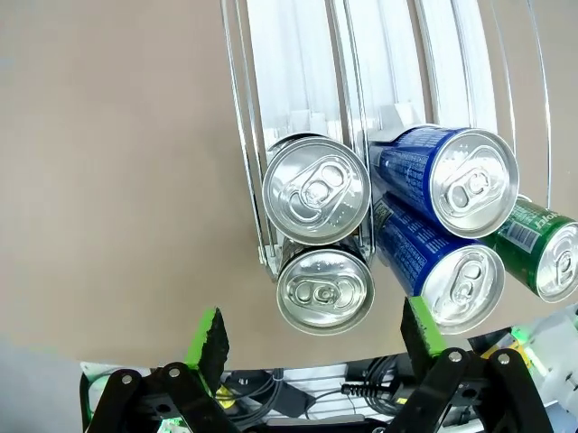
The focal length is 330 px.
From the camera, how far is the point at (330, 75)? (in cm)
roughly 24.9cm
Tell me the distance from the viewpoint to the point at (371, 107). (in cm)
roughly 25.4cm
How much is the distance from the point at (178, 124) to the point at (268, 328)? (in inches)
roughly 8.5in
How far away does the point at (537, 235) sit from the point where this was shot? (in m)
roughly 0.152m
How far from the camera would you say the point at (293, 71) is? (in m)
roughly 0.248m
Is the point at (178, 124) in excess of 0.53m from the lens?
no
